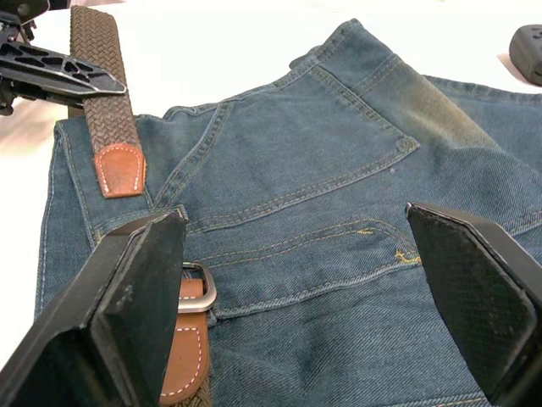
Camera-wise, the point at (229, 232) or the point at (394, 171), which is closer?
point at (229, 232)
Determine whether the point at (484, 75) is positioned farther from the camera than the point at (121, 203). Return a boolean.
True
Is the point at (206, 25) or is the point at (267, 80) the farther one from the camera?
point at (206, 25)
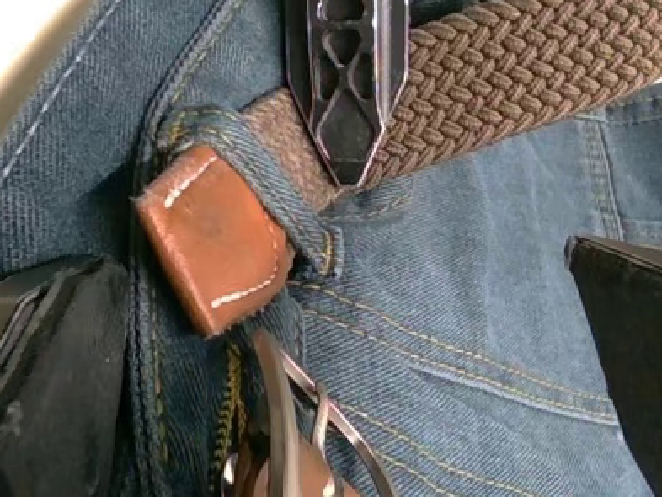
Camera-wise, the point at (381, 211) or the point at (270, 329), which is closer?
point at (270, 329)
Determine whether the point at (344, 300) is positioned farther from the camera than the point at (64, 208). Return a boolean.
True
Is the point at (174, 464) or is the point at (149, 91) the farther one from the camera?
point at (149, 91)
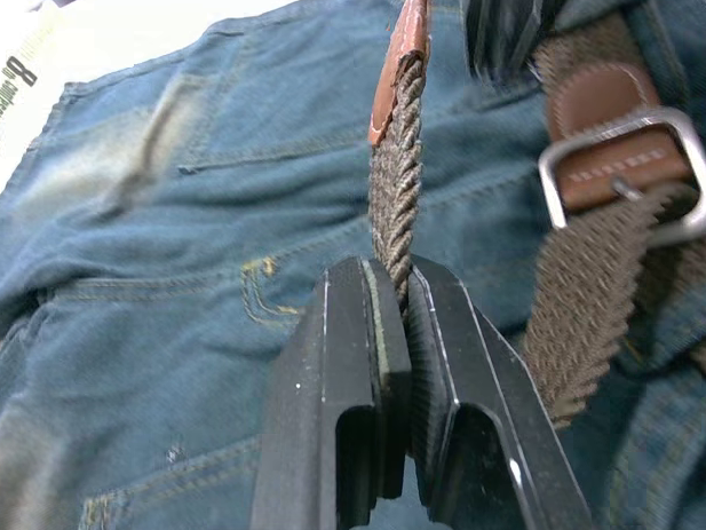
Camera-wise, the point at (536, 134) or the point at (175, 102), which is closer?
point at (536, 134)
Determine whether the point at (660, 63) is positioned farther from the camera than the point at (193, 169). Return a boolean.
False
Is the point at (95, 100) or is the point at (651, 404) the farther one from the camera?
point at (95, 100)
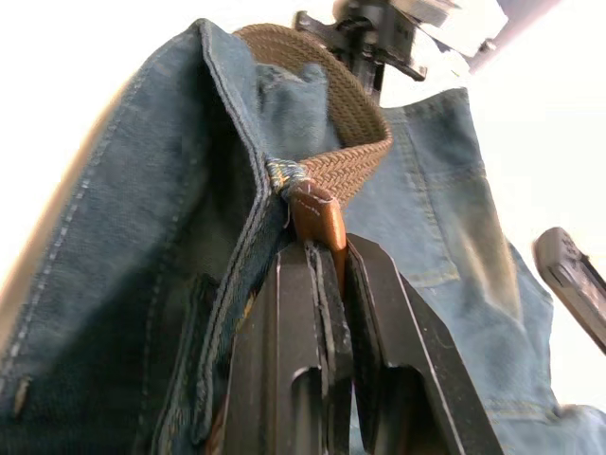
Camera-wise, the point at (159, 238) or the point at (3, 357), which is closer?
point at (3, 357)
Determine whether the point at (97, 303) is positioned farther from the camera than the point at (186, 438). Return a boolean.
True
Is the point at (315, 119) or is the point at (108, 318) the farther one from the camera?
point at (315, 119)
